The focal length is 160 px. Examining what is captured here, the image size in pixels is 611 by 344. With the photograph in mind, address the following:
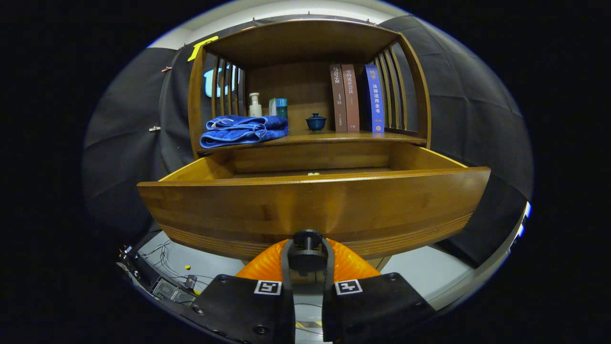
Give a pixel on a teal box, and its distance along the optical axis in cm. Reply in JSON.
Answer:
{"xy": [279, 107], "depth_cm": 46.7}

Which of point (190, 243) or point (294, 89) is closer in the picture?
point (190, 243)

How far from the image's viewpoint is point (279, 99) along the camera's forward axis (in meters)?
0.455

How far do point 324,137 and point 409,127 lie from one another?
75.0 cm

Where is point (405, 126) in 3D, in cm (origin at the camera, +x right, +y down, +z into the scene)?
(26.7, -16.4, 35.5)

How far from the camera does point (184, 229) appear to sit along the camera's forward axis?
14.9cm

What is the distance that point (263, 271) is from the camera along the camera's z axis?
0.263 ft

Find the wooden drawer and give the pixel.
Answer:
(315, 205)

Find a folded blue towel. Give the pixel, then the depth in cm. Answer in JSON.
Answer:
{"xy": [243, 129], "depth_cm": 29.2}

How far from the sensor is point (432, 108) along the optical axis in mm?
590

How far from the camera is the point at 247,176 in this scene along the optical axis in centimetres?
43.3

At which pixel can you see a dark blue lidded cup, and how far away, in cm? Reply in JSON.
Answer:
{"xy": [316, 122], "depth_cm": 48.5}

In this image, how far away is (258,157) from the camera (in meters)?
0.434

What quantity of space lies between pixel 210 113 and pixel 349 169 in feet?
3.257

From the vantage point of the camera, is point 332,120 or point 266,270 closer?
point 266,270

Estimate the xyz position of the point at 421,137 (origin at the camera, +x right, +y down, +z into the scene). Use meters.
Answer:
(0.263, -0.110, 0.286)

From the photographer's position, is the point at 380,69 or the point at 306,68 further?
the point at 306,68

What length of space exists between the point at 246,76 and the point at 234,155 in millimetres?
432

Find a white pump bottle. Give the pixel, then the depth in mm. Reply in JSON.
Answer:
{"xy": [254, 105], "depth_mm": 462}

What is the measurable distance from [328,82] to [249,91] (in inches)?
13.19

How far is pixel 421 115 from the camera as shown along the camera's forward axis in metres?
0.264

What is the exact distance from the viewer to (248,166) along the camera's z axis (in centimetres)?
44.7
